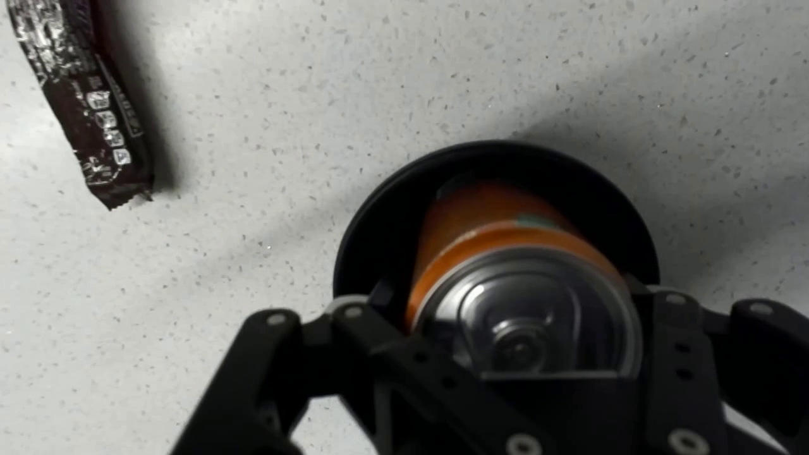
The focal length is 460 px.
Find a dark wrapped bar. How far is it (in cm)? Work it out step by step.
Pixel: (89, 114)
Endpoints: (51, 107), (119, 81)
Size in the image = sqrt((119 - 51)^2 + (107 - 81)^2) = 73 px
Physical size: about 3.0 cm
Depth = focal length * physical size / size in the image = 460 * 3.0 / 73 = 18.9 cm
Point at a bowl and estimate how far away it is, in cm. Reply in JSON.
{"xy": [373, 234], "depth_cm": 18.7}
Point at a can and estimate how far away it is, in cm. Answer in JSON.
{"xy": [505, 234], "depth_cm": 12.0}
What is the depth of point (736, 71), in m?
0.198
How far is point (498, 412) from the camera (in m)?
0.077
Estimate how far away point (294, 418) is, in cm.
11.7
